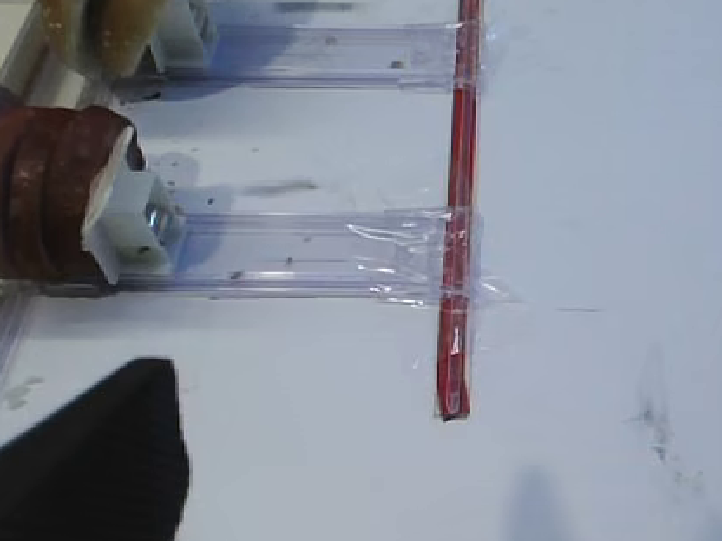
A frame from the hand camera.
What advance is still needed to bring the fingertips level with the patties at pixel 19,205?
0.164 m

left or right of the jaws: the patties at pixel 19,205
left

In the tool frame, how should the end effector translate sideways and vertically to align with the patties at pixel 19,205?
left 0.153 m / down 0.035 m

